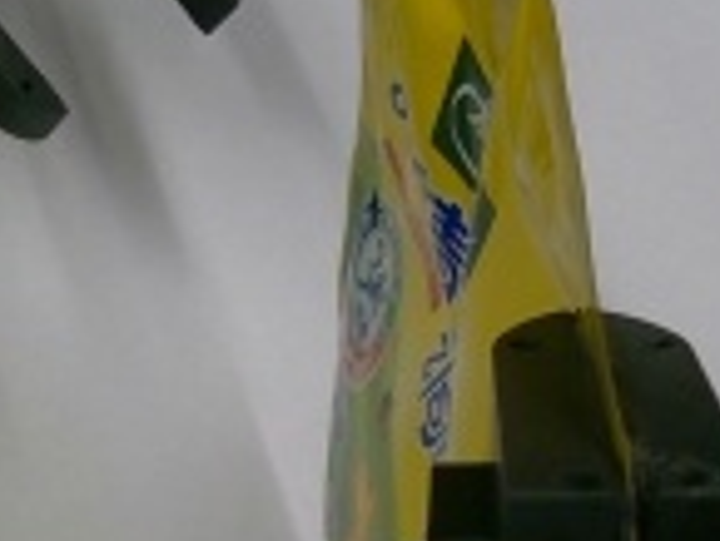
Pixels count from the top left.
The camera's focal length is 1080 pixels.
> Next: depth of the pouch at 444,201 minus depth of pixel 533,330.
roughly 21 millimeters
> Camera distance of pixel 583,32?
roughly 443 millimeters
> Which is nearest the camera out of pixel 583,384 and pixel 131,245?
pixel 583,384
> The pouch at 444,201 is how far from pixel 533,330?
roughly 26 millimeters
> What's the z-distance of pixel 652,354 from the camera?
roughly 101 millimeters
> Length of the straight line joining pixel 648,131 and pixel 131,245?
roughly 200 millimeters
> Find the distance between pixel 648,131 and the camera.
roughly 420 millimeters
> I need the actual distance from pixel 583,32 to pixel 583,384, not the on-screen one.
roughly 375 millimeters
